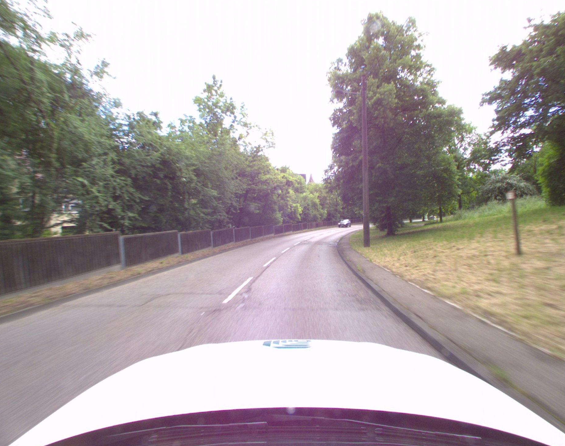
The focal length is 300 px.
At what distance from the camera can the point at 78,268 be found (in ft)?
23.9

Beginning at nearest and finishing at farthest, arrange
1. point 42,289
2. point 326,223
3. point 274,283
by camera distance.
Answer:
1. point 42,289
2. point 274,283
3. point 326,223

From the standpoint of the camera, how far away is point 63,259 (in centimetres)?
689

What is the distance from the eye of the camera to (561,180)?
21.5 meters

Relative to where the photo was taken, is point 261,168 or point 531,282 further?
point 261,168

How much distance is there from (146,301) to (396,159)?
20773 millimetres

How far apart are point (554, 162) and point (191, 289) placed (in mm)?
27454

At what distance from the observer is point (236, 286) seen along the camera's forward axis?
25.1 feet

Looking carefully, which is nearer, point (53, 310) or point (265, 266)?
point (53, 310)

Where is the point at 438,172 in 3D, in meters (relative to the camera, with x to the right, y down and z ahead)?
(10.92, -3.51, 20.93)

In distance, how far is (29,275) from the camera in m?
6.01

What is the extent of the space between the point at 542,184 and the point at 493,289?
26244mm

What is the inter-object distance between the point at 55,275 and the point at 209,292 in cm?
338

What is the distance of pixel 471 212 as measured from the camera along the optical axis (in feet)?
118

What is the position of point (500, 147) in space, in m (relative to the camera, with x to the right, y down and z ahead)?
(15.02, -5.12, 20.58)

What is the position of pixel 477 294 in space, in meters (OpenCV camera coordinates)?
(3.60, 1.30, 5.48)

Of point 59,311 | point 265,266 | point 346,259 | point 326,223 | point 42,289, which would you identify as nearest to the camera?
point 59,311

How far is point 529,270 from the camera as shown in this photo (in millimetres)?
6342

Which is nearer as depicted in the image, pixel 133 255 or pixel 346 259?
pixel 133 255

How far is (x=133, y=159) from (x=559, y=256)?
57.6 feet

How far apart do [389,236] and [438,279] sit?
15192mm

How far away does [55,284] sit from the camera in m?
6.59

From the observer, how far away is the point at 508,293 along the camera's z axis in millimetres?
5304
